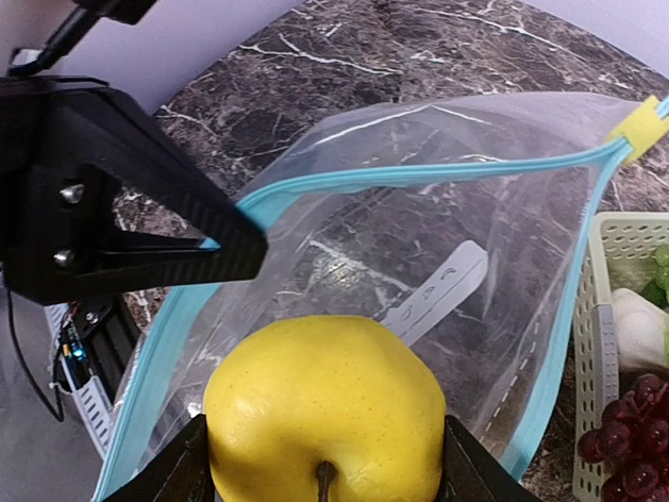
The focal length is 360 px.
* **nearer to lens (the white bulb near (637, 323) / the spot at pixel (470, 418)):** white bulb near (637, 323)
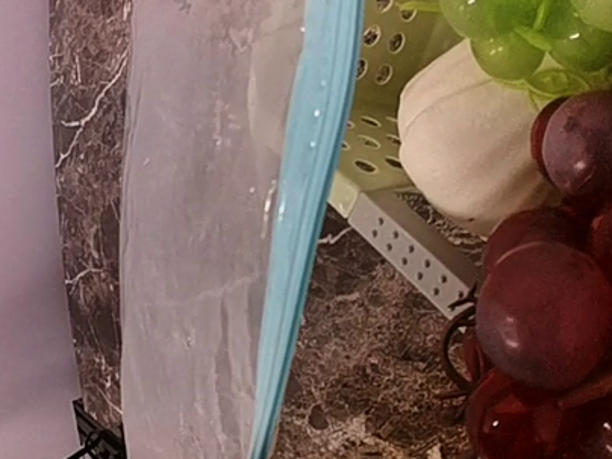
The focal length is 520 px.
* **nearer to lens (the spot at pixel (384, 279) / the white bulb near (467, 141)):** white bulb near (467, 141)
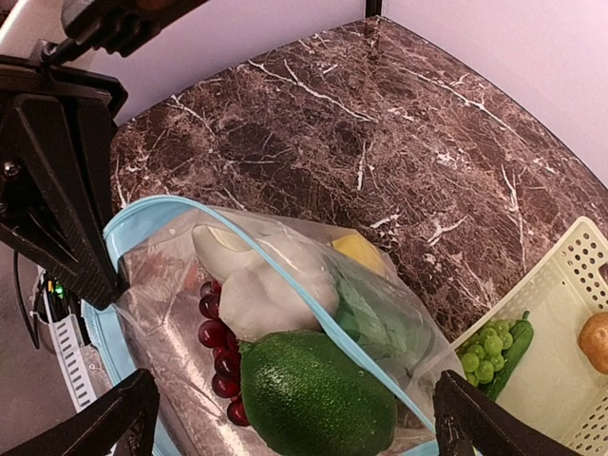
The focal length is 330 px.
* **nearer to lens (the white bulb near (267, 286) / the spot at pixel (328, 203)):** white bulb near (267, 286)
